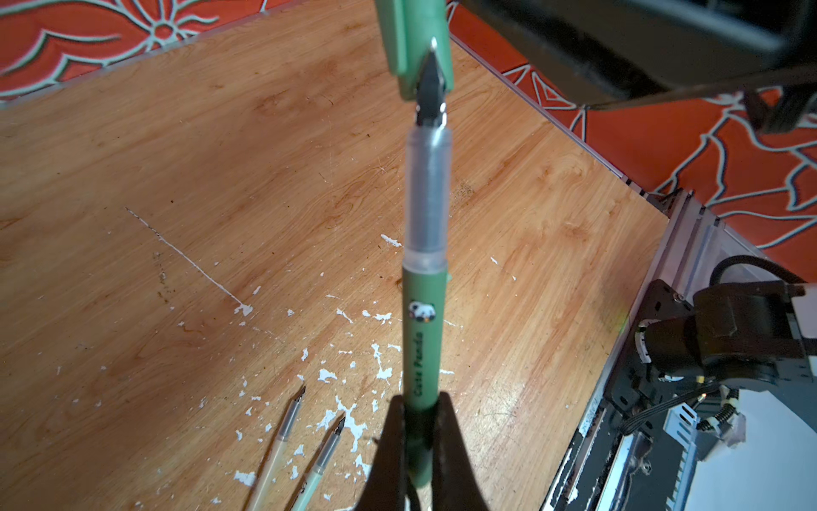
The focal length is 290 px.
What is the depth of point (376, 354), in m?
0.31
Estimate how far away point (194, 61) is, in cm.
41.2
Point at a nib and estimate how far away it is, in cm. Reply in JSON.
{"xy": [430, 84], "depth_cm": 5.9}
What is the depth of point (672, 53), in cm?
6.0
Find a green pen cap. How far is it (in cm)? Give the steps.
Location: (413, 39)
Edge pixels: (384, 51), (449, 44)
Size in the image = sqrt((449 - 384)^2 + (51 - 44)^2) = 65 px
True size ≈ 1.3 cm
Distance = focal length * true size / size in the image = 290 * 1.3 / 65 = 5.8 cm
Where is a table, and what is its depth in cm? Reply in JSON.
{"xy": [177, 177], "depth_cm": 34.2}
